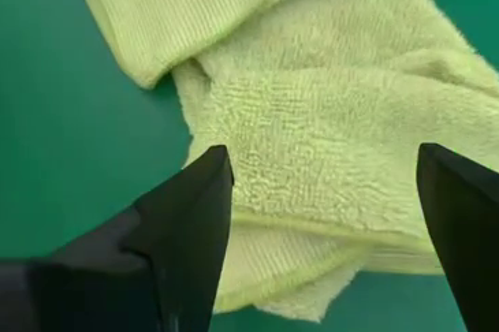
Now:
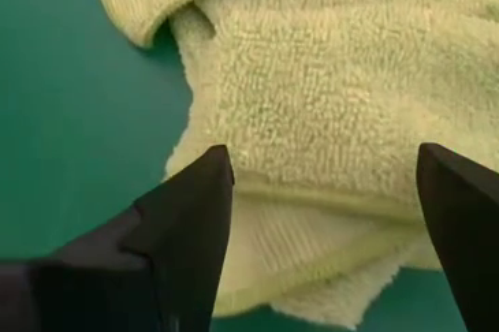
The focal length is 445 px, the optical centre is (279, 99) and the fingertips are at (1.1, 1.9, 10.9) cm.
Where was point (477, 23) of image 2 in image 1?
[421, 82]
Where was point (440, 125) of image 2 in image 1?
[388, 166]
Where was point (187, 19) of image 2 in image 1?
[185, 74]
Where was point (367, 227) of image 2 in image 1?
[329, 246]
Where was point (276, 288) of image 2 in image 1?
[259, 293]
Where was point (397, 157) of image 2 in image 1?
[353, 195]
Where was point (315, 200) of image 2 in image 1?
[290, 226]
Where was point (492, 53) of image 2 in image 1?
[431, 108]
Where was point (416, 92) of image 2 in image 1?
[370, 140]
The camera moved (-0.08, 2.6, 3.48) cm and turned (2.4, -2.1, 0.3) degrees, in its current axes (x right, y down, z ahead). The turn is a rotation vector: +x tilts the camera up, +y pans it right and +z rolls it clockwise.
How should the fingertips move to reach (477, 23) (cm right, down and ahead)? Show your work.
Same point in image 1: (421, 82)
Lens distortion: small
Corrected for the turn = (421, 82) rotated by (-2.4, 2.1, -0.3) degrees = (439, 100)
Shift in y = 100 - 23 = 77 px
Pixels from centre = 100 - 99 = 1 px
Depth = (focal length * move down - pixels from centre * move ahead) / shift = (445 * 2.6 - 1 * 3.48) / 77 = (1157 - 3.48) / 77 = 1153.52 / 77 = 15.0 cm
Right of the camera = (x - centre x) * depth / focal length = (477 - 279) * 15.0 / 445 = 6.7 cm
Down from the camera = (y - centre y) * depth / focal length = (23 - 99) * 15.0 / 445 = -2.6 cm
Offset = (right, down, depth) - fingertips = (6.7, -2.6, 15.0) - (1.1, 1.9, 10.9) = (5.6, -4.5, 4.1) cm
Would the fingertips close on that exact spot? no
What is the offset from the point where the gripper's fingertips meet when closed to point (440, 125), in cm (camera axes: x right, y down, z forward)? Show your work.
Same point in image 1: (388, 166)
Lens distortion: small
Corrected for the turn = (388, 166) rotated by (-2.4, 2.1, -0.3) degrees = (407, 185)
Shift in y = 185 - 125 = 60 px
Pixels from centre = 185 - 99 = 86 px
Depth = (focal length * move down - pixels from centre * move ahead) / shift = (445 * 2.6 - 86 * 3.48) / 60 = (1157 - 299.28) / 60 = 857.72 / 60 = 14.3 cm
Right of the camera = (x - centre x) * depth / focal length = (440 - 279) * 14.3 / 445 = 5.2 cm
Down from the camera = (y - centre y) * depth / focal length = (125 - 99) * 14.3 / 445 = 0.8 cm
Offset = (right, down, depth) - fingertips = (5.2, 0.8, 14.3) - (1.1, 1.9, 10.9) = (4.1, -1.1, 3.4) cm
Would the fingertips close on that exact spot? no
